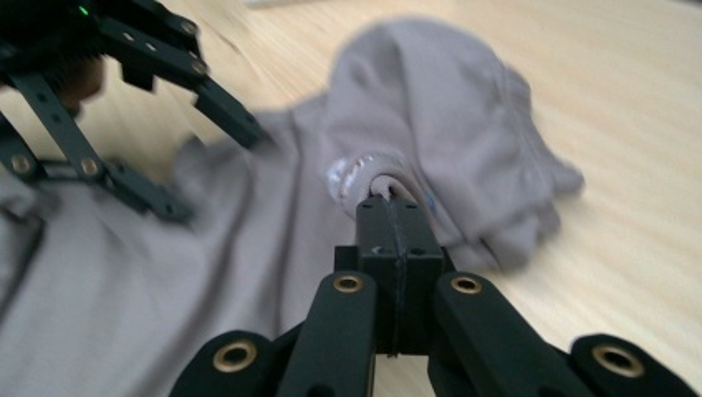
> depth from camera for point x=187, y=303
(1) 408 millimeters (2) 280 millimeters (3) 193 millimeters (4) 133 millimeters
3
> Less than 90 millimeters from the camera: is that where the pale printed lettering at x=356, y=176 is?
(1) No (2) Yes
1
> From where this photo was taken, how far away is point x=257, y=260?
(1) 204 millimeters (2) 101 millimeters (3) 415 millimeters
1
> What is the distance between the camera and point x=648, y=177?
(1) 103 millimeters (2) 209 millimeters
2
